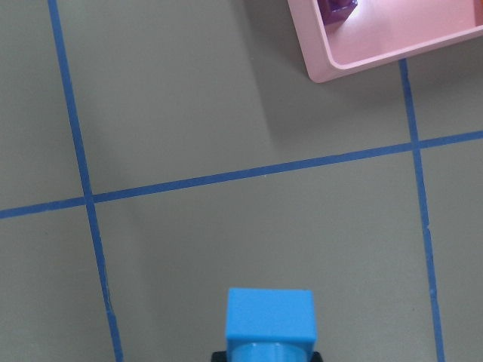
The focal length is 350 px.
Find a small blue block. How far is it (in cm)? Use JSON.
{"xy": [270, 323], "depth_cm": 13.8}
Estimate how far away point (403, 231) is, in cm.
43.8
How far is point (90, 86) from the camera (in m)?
0.409
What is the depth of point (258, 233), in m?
0.429
